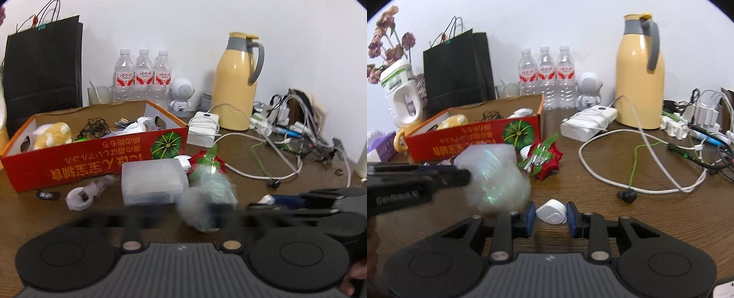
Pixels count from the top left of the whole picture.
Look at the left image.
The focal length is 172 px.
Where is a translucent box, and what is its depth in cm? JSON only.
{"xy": [153, 181], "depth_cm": 21.0}
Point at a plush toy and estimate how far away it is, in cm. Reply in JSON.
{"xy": [53, 135], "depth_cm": 26.5}
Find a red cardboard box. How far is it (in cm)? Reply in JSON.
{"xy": [96, 157], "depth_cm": 23.2}
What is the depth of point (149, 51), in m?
0.468
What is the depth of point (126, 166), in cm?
22.4
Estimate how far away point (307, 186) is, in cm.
28.4
